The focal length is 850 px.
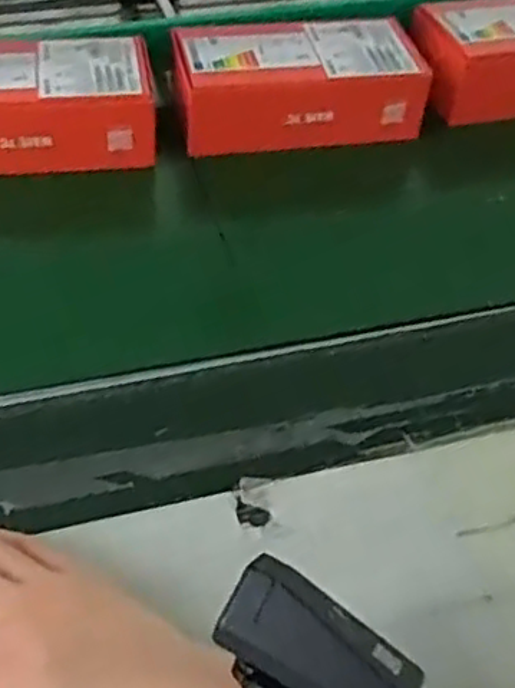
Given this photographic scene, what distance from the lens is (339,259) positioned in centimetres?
72.4

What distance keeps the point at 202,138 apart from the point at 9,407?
0.863 feet

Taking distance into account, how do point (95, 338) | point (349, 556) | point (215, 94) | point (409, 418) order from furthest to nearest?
point (95, 338)
point (215, 94)
point (409, 418)
point (349, 556)

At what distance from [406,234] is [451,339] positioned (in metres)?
0.237

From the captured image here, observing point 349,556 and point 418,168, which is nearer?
point 349,556

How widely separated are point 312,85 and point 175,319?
0.211 meters

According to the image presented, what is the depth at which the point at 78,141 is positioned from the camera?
58.5 cm

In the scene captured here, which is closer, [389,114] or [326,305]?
[389,114]

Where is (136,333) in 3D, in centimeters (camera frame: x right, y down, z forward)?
(-9.8, -0.8, 68.5)

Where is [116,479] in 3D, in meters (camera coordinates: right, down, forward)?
(-0.071, 0.068, 0.430)

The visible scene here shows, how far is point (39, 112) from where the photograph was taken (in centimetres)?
57.2

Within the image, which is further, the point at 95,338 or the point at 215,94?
the point at 95,338

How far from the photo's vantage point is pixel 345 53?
637mm

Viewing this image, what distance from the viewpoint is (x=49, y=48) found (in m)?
0.610

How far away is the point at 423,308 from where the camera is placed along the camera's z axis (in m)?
0.746

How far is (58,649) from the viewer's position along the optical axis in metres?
0.319

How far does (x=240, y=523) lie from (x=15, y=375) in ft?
1.043

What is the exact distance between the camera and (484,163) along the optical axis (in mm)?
709

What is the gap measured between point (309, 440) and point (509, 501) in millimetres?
104

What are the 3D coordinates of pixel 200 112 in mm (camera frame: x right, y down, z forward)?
(-41, -166, 607)

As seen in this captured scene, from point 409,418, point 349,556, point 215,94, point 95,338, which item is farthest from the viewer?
point 95,338

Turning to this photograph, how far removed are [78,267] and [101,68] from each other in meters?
0.158

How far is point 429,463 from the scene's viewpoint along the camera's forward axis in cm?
43.8
